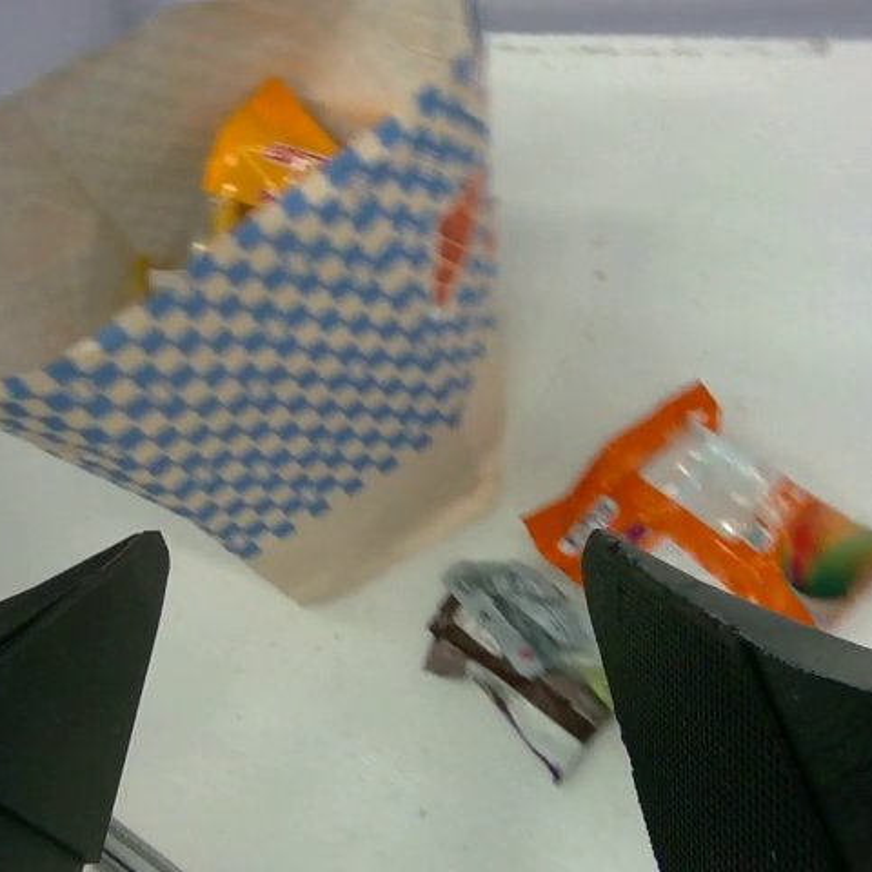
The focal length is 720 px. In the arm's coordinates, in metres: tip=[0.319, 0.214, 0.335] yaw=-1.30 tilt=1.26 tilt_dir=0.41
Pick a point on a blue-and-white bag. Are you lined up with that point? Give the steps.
Blue-and-white bag: pixel (298, 395)
Going straight down, the gripper lands at: (585, 652)
Error right in the picture ≈ -0.101 m
Error up in the picture ≈ 0.111 m
Picture right, in the arm's axes = (cos(yaw), sin(yaw)) = (cos(-1.30), sin(-1.30)) = (0.267, -0.964)
Picture up, in the arm's axes = (-sin(yaw), cos(yaw)) = (0.964, 0.267)
Move = error right · picture right + error up · picture up = -0.101 · (0.267, -0.964) + 0.111 · (0.964, 0.267) = (0.080, 0.127) m
Target = tip + move = (0.319, 0.214) + (0.080, 0.127) = (0.399, 0.341) m
Distance to move = √(0.080² + 0.127²) = 0.150 m
Lined up (within 0.02 m)? 0.150 ≥ 0.02, so no
